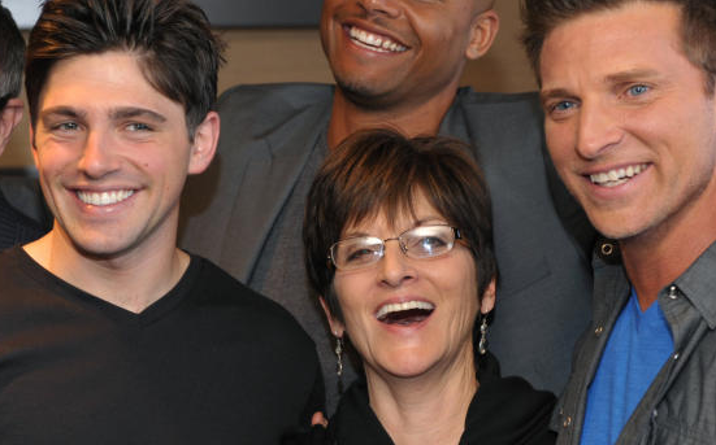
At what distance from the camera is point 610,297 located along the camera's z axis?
2172 mm

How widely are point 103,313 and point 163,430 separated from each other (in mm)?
214

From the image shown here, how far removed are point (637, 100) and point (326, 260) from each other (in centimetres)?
64

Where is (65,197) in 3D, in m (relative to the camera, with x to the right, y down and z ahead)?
(-0.47, -0.04, 1.96)

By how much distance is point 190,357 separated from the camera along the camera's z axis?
6.60 feet

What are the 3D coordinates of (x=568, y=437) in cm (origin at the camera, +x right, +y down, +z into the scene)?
(35, 36, 203)

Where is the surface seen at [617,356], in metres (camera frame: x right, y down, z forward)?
(0.44, 0.23, 2.05)

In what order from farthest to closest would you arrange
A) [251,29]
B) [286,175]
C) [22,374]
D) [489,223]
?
[251,29] > [286,175] > [489,223] > [22,374]

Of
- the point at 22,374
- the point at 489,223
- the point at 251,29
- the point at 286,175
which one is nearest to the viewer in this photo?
the point at 22,374

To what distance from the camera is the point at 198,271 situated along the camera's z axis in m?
2.12

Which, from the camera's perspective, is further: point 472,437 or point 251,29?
point 251,29

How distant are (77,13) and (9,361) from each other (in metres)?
0.58

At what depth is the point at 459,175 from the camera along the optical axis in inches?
88.2

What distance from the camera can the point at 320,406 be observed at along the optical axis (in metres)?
2.30

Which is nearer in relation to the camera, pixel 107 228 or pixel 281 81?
pixel 107 228

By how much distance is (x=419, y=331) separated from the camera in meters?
2.11

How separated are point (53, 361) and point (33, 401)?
7cm

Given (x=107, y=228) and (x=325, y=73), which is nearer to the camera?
(x=107, y=228)

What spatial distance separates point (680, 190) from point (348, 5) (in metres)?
1.19

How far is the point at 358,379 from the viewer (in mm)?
2326

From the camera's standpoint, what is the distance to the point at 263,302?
2206 millimetres

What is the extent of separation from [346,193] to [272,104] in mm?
827

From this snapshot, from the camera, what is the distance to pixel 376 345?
212cm
